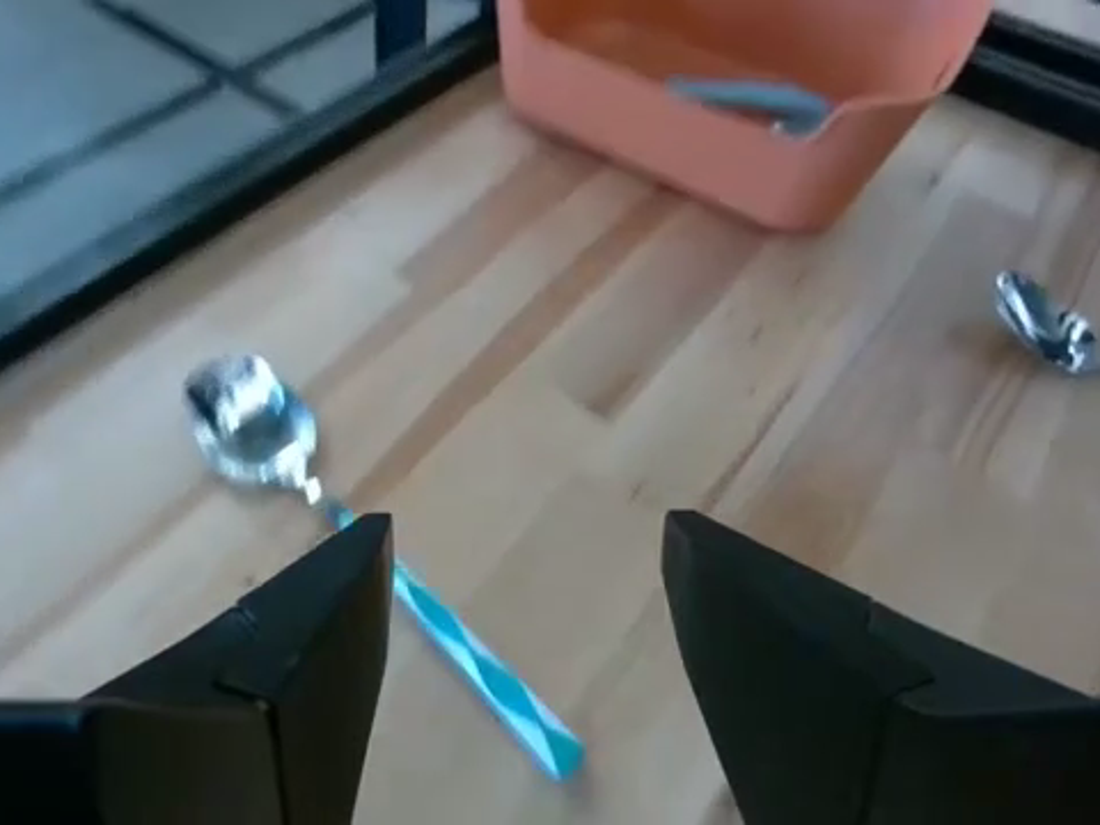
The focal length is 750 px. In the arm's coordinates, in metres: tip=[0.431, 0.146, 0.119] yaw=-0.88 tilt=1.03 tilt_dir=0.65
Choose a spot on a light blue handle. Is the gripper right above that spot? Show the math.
Light blue handle: at (558, 748)
Spot straight below the gripper: (482, 766)
Gap right in the picture ≈ 0.020 m
Gap up in the picture ≈ 0.003 m
Picture right, in the arm's axes = (cos(yaw), sin(yaw)) = (cos(-0.88), sin(-0.88)) = (0.637, -0.771)
Picture up, in the arm's axes = (-sin(yaw), cos(yaw)) = (0.771, 0.637)
Move = gap right × picture right + gap up × picture up = 0.020 × (0.637, -0.771) + 0.003 × (0.771, 0.637) = (0.015, -0.014) m
Goal = tip + move = (0.431, 0.146) + (0.015, -0.014) = (0.446, 0.132) m
Distance to move = √(0.015² + (-0.014)²) = 0.021 m
Lined up (within 0.02 m)? 0.021 ≥ 0.02, so no
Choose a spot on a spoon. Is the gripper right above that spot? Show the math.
Spoon: at (257, 434)
Spot straight below the gripper: (482, 766)
Gap right in the picture ≈ -0.076 m
Gap up in the picture ≈ 0.101 m
Picture right, in the arm's axes = (cos(yaw), sin(yaw)) = (cos(-0.88), sin(-0.88)) = (0.637, -0.771)
Picture up, in the arm's axes = (-sin(yaw), cos(yaw)) = (0.771, 0.637)
Move = gap right × picture right + gap up × picture up = -0.076 × (0.637, -0.771) + 0.101 × (0.771, 0.637) = (0.029, 0.123) m
Goal = tip + move = (0.431, 0.146) + (0.029, 0.123) = (0.460, 0.269) m
Distance to move = √(0.029² + 0.123²) = 0.126 m
Lined up (within 0.02 m)? 0.126 ≥ 0.02, so no
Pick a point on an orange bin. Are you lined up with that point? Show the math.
Orange bin: at (871, 53)
Spot straight below the gripper: (482, 766)
Gap right in the picture ≈ 0.196 m
Gap up in the picture ≈ 0.319 m
Picture right, in the arm's axes = (cos(yaw), sin(yaw)) = (cos(-0.88), sin(-0.88)) = (0.637, -0.771)
Picture up, in the arm's axes = (-sin(yaw), cos(yaw)) = (0.771, 0.637)
Move = gap right × picture right + gap up × picture up = 0.196 × (0.637, -0.771) + 0.319 × (0.771, 0.637) = (0.371, 0.052) m
Goal = tip + move = (0.431, 0.146) + (0.371, 0.052) = (0.802, 0.198) m
Distance to move = √(0.371² + 0.052²) = 0.375 m
Lined up (within 0.02 m)? 0.375 ≥ 0.02, so no
